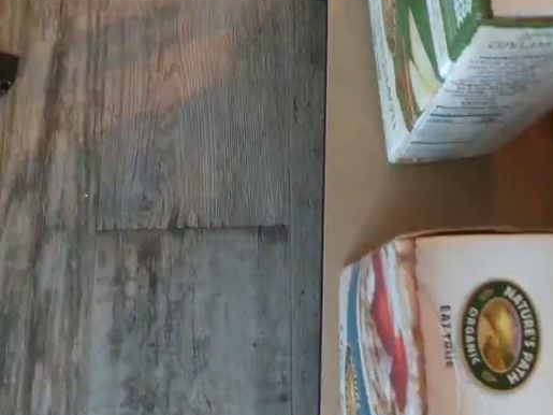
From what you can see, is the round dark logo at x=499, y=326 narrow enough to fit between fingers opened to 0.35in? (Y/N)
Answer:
N
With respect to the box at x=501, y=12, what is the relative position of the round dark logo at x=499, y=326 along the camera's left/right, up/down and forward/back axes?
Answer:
left 0.1in, down 3.4in, back 0.4in
